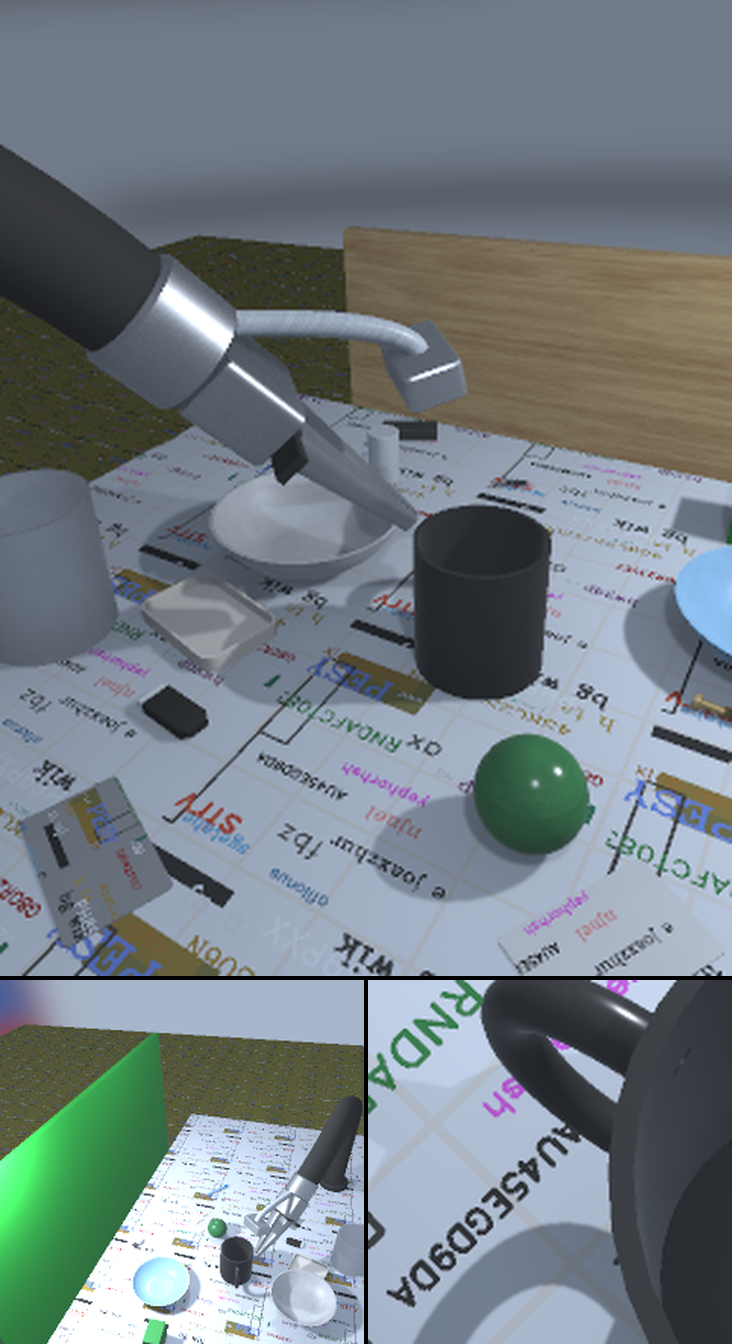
How far is the spot at pixel (621, 1043) from where the picture was taken in centimeters? A rough figure will do. -> 11 centimetres
Nearer to camera: the spot at pixel (712, 1329), or the spot at pixel (387, 1178)? -> the spot at pixel (712, 1329)
i need the depth for the spot at pixel (682, 1099)
(in centimeters) A rough figure will do. -> 13 centimetres
what's the real distance the spot at pixel (621, 1043) to the spot at pixel (682, 1099)
(in centimeters) A rough figure will do. -> 2 centimetres
